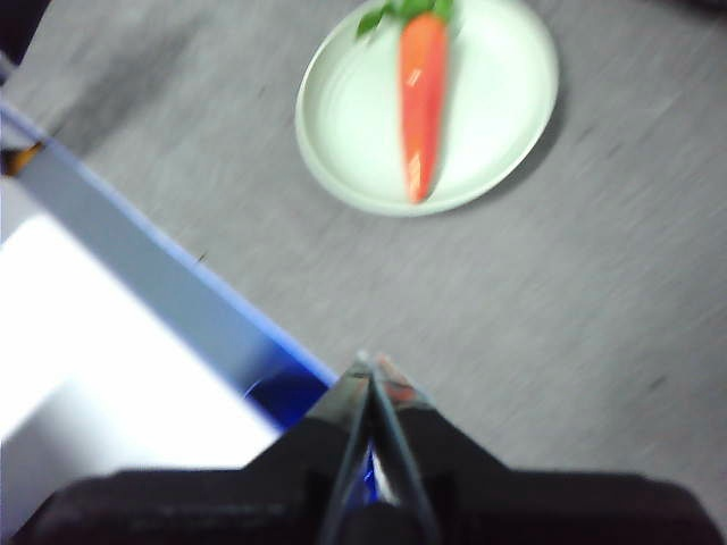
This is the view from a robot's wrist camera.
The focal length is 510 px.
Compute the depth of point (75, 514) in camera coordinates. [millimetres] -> 52 mm
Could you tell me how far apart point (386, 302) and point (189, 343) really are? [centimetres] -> 16.0 cm
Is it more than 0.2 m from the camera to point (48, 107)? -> Yes
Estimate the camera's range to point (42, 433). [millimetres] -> 393 mm
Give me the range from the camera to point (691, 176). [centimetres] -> 35.9 cm
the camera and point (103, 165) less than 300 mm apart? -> No
